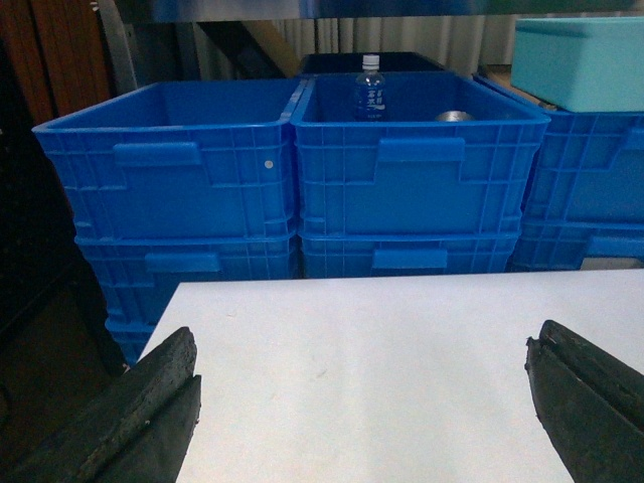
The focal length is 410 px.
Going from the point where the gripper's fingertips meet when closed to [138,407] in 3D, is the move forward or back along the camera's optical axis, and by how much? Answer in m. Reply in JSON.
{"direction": "back", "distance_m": 0.022}

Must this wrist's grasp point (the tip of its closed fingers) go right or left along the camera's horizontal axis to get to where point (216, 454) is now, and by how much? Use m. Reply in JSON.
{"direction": "left", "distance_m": 0.106}

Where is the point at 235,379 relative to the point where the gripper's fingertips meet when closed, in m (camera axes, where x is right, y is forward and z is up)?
(-0.106, 0.322, -0.113)

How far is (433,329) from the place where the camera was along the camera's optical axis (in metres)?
0.482

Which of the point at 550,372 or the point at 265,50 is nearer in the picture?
the point at 550,372

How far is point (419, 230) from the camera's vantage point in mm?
565

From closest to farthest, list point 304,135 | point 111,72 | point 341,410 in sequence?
point 341,410 → point 304,135 → point 111,72

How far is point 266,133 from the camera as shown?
48.9 centimetres

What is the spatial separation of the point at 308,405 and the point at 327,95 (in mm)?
664

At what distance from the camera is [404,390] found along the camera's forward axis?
0.404 m

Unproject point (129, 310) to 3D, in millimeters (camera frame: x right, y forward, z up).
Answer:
(-313, 634, -96)

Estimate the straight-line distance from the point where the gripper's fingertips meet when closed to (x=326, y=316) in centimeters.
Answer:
41.0

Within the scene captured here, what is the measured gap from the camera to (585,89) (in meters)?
0.495

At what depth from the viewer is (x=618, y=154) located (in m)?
0.540

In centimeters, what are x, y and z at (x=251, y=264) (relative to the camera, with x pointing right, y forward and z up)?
(-11.3, 58.3, -2.1)

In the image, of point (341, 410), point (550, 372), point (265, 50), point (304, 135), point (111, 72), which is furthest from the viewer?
point (265, 50)

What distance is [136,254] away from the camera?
1.877 feet

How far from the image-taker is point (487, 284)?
555 millimetres

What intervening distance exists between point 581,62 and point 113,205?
0.611 metres

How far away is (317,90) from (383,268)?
1.475ft

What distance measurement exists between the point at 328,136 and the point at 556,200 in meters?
0.343

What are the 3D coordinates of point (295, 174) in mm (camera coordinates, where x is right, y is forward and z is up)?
(-48, 554, 101)

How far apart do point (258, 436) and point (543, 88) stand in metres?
0.571

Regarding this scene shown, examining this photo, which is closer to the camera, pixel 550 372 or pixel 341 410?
pixel 550 372

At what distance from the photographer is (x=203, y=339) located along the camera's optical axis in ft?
1.560

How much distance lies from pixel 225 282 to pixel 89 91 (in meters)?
0.561

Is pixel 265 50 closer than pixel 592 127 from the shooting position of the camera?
No
